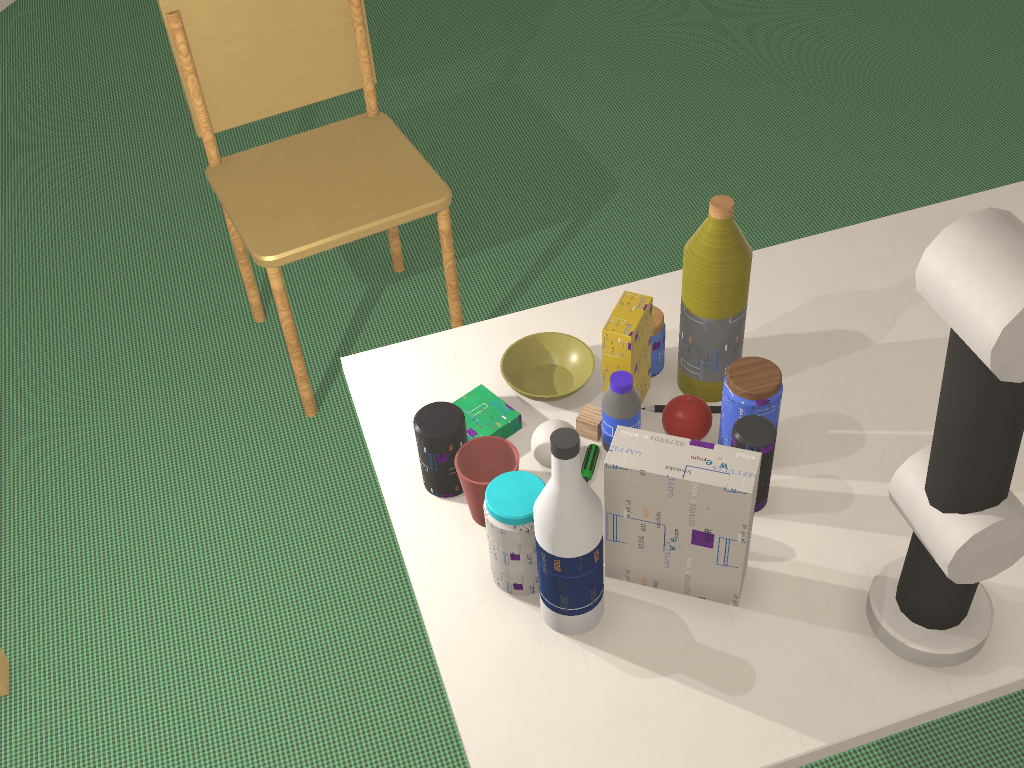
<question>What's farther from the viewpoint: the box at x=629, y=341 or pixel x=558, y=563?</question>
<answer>box at x=629, y=341</answer>
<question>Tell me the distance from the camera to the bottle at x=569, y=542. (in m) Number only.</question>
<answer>1.23</answer>
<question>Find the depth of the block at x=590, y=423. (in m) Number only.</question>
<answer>1.56</answer>
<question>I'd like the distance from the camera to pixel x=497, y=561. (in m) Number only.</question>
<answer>1.37</answer>
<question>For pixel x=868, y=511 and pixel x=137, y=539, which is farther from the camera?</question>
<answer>pixel x=137, y=539</answer>
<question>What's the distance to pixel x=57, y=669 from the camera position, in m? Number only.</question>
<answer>2.18</answer>
